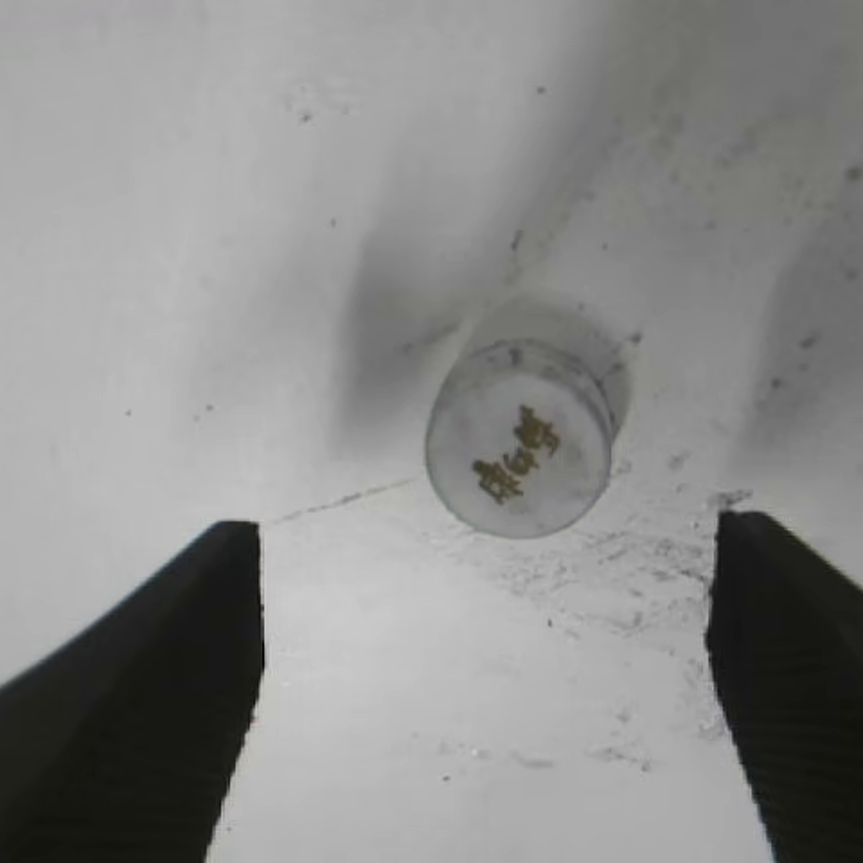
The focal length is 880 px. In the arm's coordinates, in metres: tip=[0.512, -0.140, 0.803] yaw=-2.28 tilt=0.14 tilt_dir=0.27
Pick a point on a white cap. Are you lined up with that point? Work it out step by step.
White cap: at (522, 439)
Where the gripper would land: (504, 507)
Offset right in the image ≈ 0.003 m
Offset up in the image ≈ 0.012 m
Image right, in the arm's axes = (cos(yaw), sin(yaw)) = (cos(-2.28), sin(-2.28)) = (-0.651, -0.759)
Image up, in the arm's axes = (-sin(yaw), cos(yaw)) = (0.759, -0.651)
Move = offset right * image right + offset up * image up = 0.003 * (-0.651, -0.759) + 0.012 * (0.759, -0.651) = (0.007, -0.010) m
New position = tip + move = (0.512, -0.140) + (0.007, -0.010) = (0.519, -0.150) m
Distance to move = sqrt(0.007^2 + (-0.010)^2) = 0.012 m
Lined up (within 0.02 m)? 0.012 < 0.02, so yes
